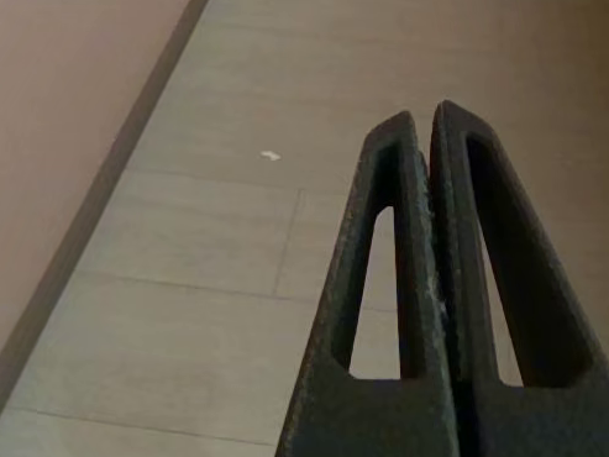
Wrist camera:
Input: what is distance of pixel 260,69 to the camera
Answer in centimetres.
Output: 128
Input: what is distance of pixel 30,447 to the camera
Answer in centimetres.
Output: 88
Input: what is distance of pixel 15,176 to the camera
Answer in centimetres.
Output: 87
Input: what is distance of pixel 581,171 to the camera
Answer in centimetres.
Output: 113
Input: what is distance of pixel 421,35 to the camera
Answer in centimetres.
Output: 134
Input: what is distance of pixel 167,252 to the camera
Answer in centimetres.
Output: 104
